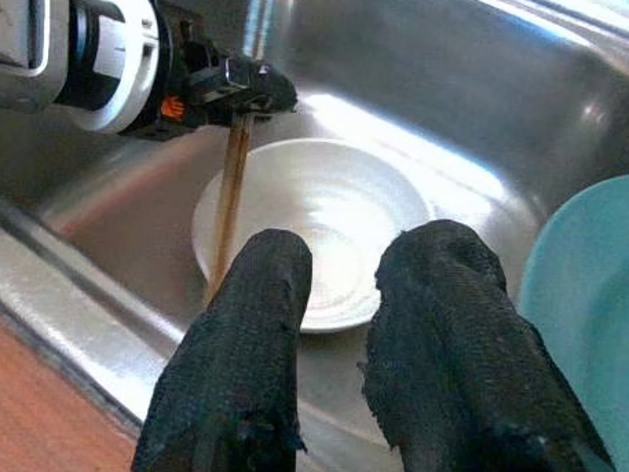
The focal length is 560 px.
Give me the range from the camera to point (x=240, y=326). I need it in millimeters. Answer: 72
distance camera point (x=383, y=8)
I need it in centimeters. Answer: 45.5
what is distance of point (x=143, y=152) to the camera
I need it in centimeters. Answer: 43.3
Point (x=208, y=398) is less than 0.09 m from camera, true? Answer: yes
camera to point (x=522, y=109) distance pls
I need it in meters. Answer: 0.438
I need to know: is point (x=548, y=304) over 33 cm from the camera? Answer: no
